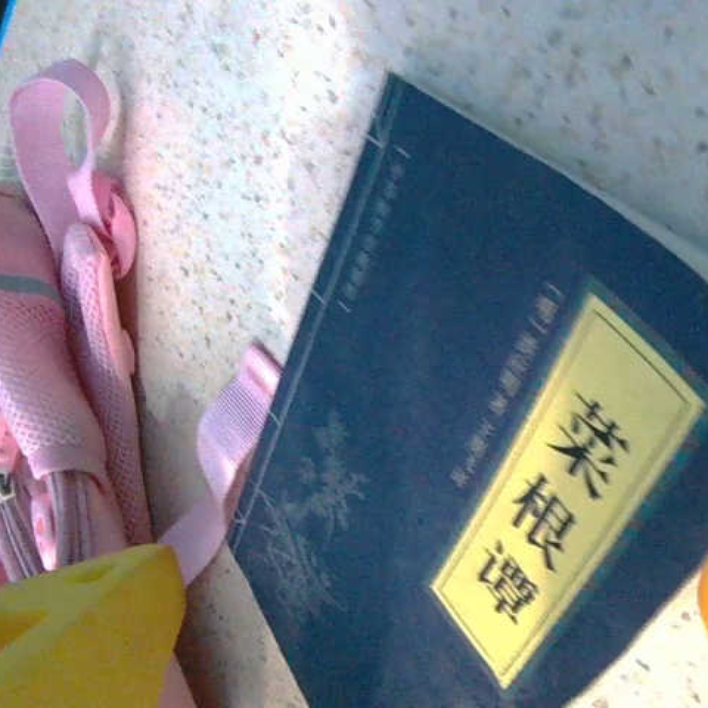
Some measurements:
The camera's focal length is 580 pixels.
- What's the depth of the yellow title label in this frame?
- around 11.6 centimetres
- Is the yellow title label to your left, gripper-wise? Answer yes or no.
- no
